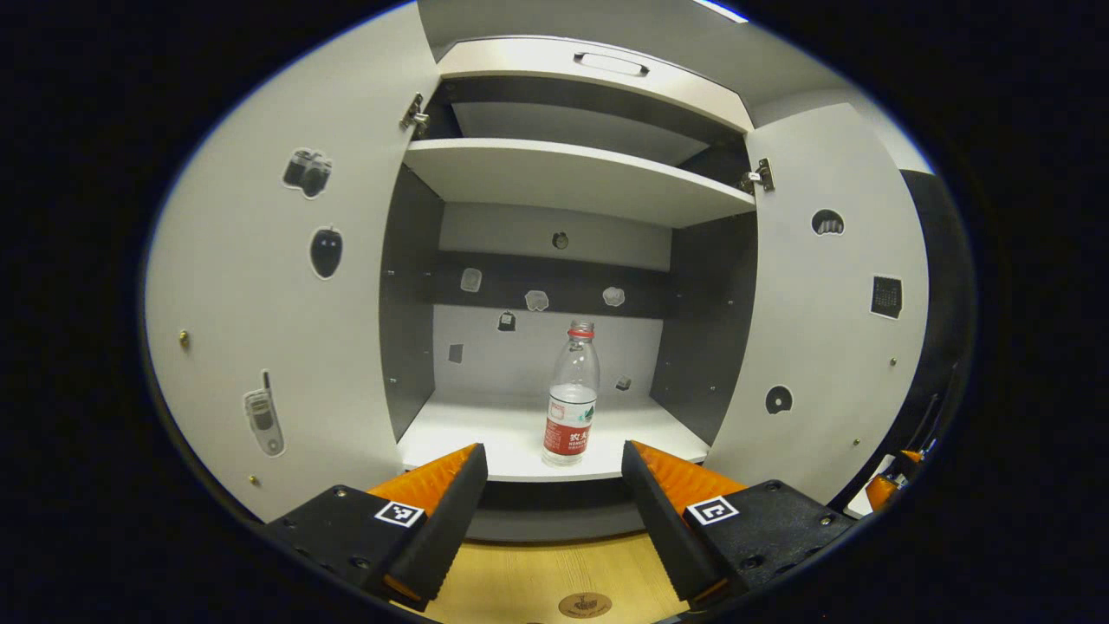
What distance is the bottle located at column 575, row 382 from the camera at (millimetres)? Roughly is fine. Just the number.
314
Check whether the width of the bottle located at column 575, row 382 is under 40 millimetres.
no
